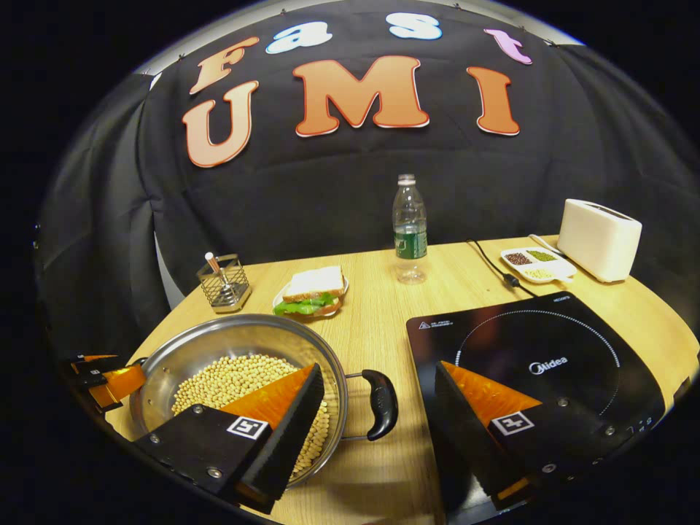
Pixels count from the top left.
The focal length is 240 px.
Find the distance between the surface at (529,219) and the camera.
From where the picture was taken, the surface at (529,219) is about 61.6 cm away.

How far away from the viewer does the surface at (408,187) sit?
From where the picture was taken, the surface at (408,187) is about 40.5 cm away.

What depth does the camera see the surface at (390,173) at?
The surface at (390,173) sits 62.2 cm from the camera.

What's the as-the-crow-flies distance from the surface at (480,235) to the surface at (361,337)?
As the crow flies, the surface at (480,235) to the surface at (361,337) is 55.3 cm.

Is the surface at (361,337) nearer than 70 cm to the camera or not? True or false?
True

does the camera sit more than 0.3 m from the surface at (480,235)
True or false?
True

